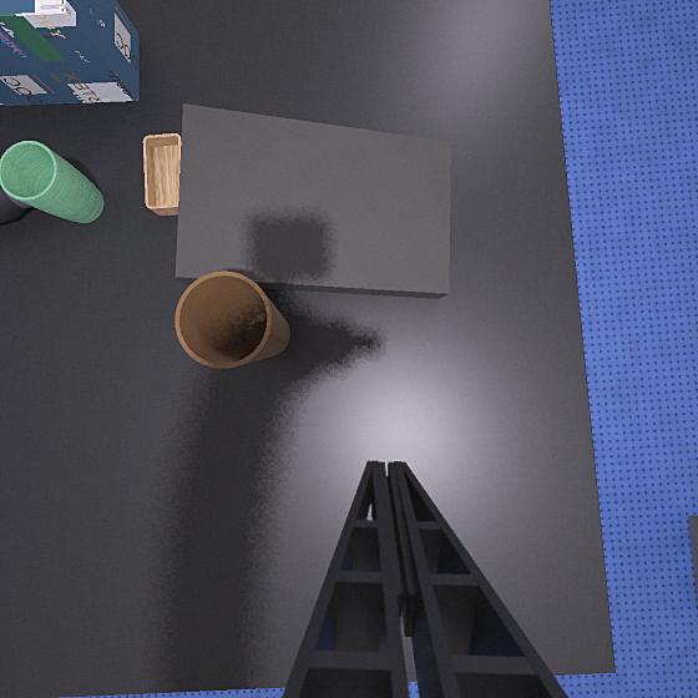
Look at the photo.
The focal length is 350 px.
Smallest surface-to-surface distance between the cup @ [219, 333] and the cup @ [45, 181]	176 mm
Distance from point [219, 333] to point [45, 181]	237 mm
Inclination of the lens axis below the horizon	87°
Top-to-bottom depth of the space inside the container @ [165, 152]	13 mm
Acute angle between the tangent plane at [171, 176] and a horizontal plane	0°
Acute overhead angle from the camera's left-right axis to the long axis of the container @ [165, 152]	86°
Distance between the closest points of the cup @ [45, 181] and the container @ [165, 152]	49 mm
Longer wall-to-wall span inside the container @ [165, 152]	68 mm
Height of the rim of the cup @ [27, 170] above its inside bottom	53 mm
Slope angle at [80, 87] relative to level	90°
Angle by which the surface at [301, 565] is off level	0°
